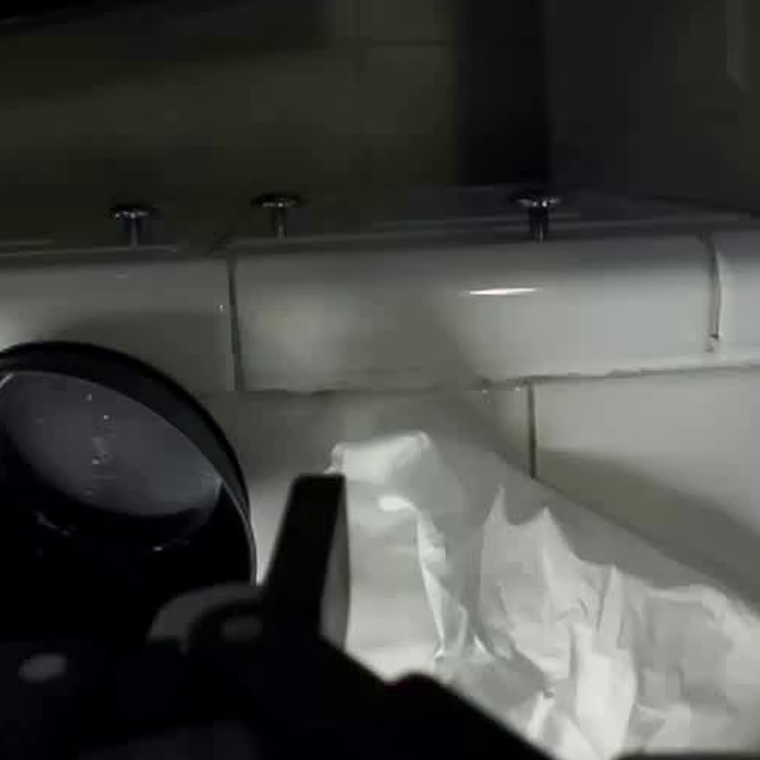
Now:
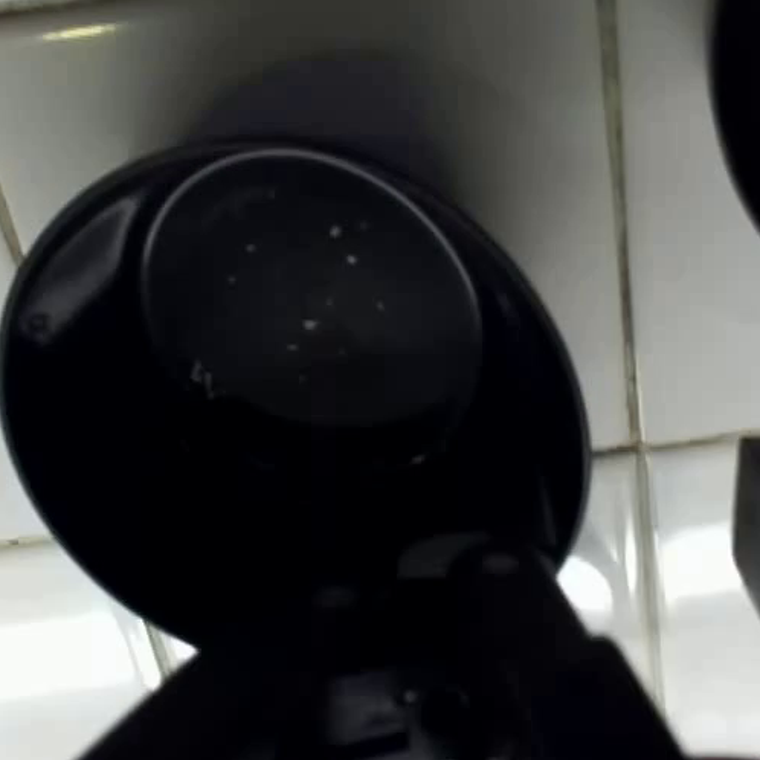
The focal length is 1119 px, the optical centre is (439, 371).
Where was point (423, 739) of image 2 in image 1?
on the gripper
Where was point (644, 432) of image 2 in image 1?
out of view
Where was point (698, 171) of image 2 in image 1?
out of view
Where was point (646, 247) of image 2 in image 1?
out of view
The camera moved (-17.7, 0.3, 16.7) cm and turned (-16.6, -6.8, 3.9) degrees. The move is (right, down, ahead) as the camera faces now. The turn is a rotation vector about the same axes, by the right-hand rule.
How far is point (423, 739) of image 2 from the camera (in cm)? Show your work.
Match in image 1: it moves with the camera, so can't triangulate
Depth by eye ≈ 12.1 cm
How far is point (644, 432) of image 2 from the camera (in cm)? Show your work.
Match in image 1: out of view, so can't triangulate
Depth by eye ≈ 22.9 cm
